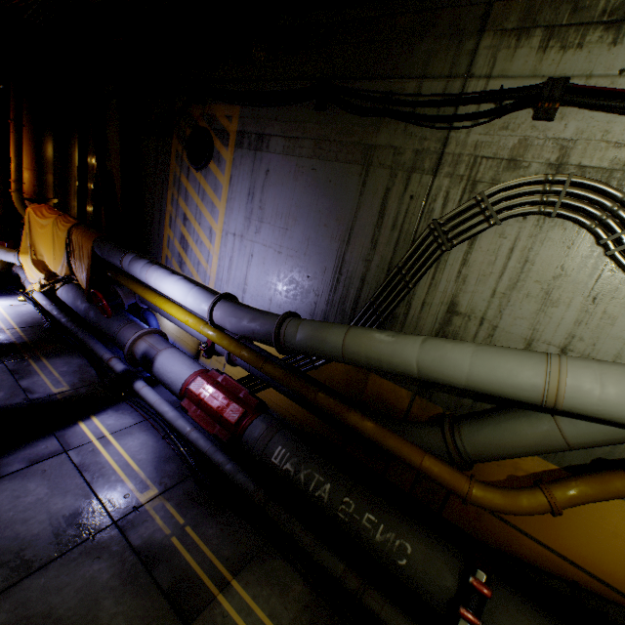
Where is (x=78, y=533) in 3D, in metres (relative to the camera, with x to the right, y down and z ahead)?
(-2.71, 2.56, 3.62)

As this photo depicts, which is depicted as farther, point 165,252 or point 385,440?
point 165,252

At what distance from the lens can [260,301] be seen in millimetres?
6121

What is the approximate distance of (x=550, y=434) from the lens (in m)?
3.09

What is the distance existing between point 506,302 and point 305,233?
3165mm

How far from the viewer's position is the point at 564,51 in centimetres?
325

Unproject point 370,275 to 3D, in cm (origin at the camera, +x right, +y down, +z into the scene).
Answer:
(88, -56, 475)

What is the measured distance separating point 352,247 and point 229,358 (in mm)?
2943

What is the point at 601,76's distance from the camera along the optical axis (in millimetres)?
3119

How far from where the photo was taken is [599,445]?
2.96m

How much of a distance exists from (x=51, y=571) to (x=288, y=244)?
16.7ft

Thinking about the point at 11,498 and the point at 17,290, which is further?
the point at 17,290

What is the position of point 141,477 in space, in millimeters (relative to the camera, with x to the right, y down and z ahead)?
(-2453, 2355, 4473)

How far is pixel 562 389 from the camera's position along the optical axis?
8.55 feet

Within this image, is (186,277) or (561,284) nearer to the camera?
(561,284)

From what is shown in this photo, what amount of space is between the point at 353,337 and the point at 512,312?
6.41ft

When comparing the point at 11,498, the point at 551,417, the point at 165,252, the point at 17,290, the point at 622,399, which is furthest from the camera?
the point at 17,290

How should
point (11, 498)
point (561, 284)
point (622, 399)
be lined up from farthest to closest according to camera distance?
point (11, 498) → point (561, 284) → point (622, 399)

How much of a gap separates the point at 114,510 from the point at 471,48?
23.4 ft

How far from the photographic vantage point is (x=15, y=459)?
168 inches

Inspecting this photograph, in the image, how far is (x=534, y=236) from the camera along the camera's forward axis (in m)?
3.57

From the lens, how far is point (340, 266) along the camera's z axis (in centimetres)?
503

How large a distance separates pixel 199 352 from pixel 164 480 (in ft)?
10.9
